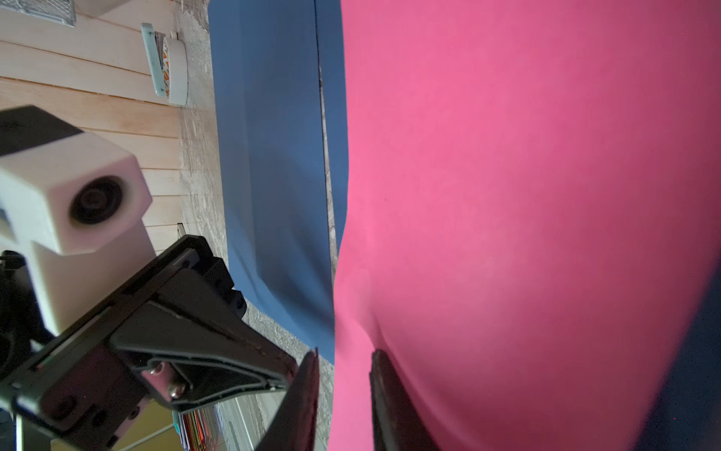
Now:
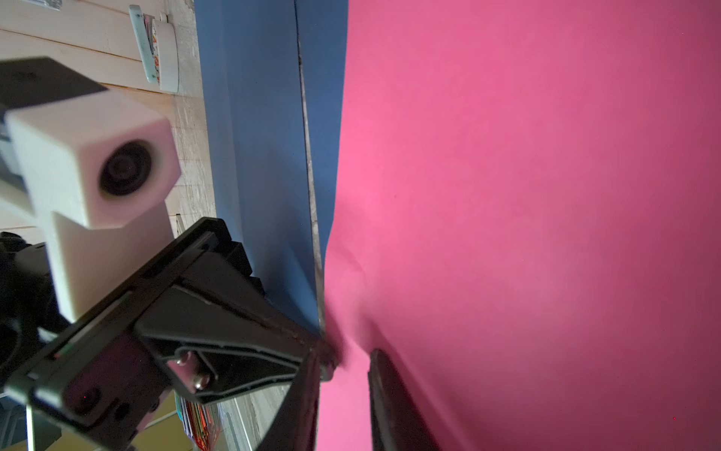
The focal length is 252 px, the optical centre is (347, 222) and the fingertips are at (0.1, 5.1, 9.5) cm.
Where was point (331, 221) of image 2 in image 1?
[343, 226]
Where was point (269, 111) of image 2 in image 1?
[289, 127]
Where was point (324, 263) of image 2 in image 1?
[337, 265]
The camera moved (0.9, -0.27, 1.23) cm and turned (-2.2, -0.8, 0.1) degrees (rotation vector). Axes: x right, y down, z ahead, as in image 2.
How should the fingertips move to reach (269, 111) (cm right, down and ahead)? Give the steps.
Same point in image 1: (289, 127)
Lens distortion: small
Corrected for the turn = (289, 127) rotated by (2.2, 0.8, -0.1) degrees = (292, 116)
Shift in x = 292 − 269 = 23 px
Pixels from centre = 292 − 347 = -55 px
Depth = (focal length × move right − pixels from centre × move ahead) / shift = (252 × 0.9 − (-55) × 1.23) / 23 = (226.8 − (-67.65)) / 23 = 294.45 / 23 = 12.8 cm
Right of the camera ≈ -3.9 cm
Down from the camera ≈ -5.3 cm
Offset = (right, down, depth) − fingertips = (-3.9, -5.3, 12.8) − (0.1, 5.1, 9.5) = (-4.0, -10.4, 3.3) cm
Is that point where the fingertips would close? no
